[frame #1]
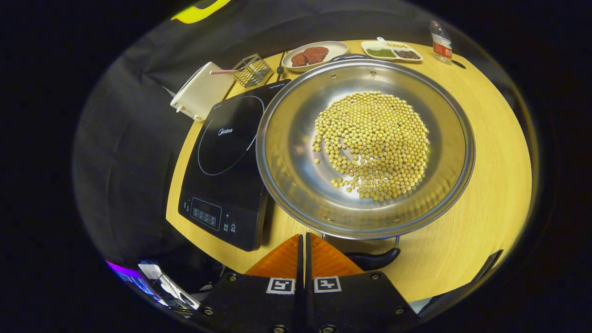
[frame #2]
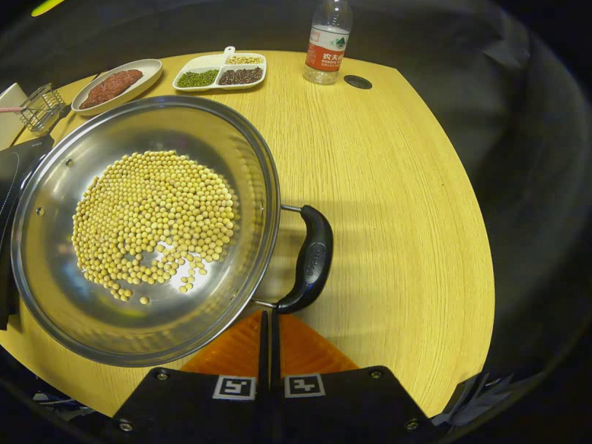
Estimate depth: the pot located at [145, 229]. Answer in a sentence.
It's about 186 millimeters away.
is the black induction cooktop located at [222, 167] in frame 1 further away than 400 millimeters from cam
no
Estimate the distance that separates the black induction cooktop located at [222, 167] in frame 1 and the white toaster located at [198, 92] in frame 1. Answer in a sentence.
It comes to 334 millimeters.
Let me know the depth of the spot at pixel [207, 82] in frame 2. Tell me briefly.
302 millimeters from the camera.
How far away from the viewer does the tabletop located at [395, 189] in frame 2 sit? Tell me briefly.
Around 255 millimeters.
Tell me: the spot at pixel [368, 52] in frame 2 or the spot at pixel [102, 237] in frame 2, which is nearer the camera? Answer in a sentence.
It's the spot at pixel [102, 237] in frame 2.
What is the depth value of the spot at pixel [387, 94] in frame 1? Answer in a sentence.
The spot at pixel [387, 94] in frame 1 sits about 200 millimeters away.
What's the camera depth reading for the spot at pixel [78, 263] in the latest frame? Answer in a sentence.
The spot at pixel [78, 263] in the latest frame sits about 156 millimeters away.
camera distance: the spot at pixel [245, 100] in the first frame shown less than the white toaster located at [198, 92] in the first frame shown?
yes
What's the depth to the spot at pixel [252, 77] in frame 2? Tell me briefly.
Depth: 312 millimeters.
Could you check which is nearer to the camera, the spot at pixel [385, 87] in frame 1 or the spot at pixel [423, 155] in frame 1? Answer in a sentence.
The spot at pixel [423, 155] in frame 1 is in front.
